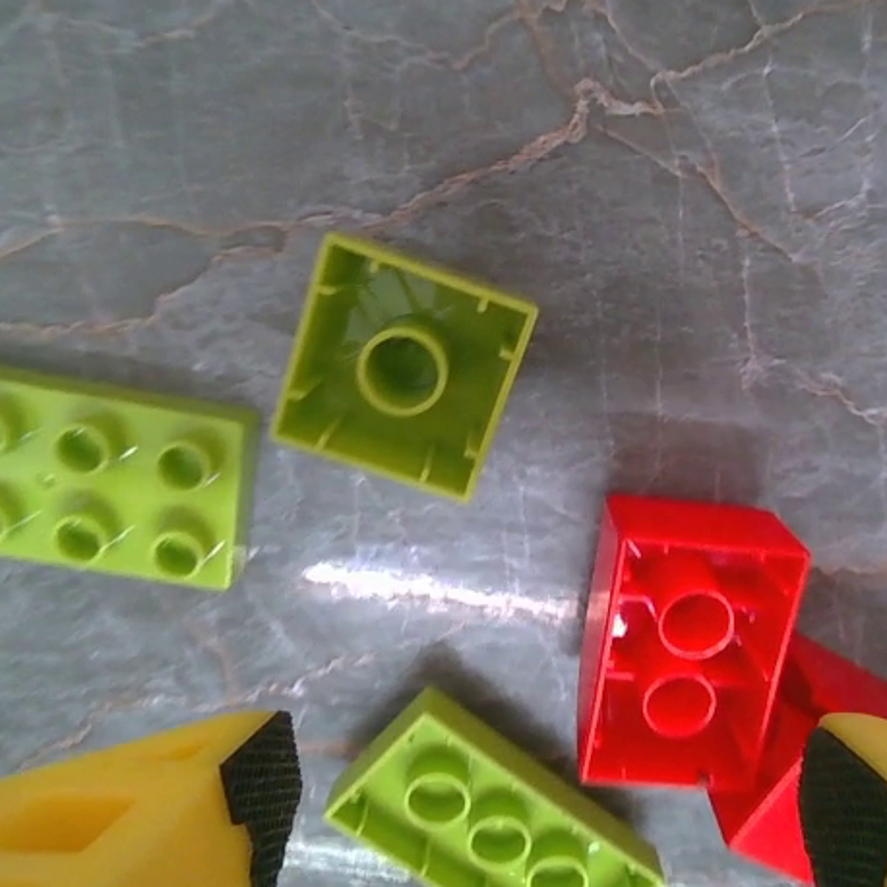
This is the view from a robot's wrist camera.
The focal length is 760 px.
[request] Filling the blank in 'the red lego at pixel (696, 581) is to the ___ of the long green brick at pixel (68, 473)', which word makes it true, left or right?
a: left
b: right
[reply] b: right
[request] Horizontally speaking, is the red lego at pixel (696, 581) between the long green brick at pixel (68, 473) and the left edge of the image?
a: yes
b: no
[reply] b: no
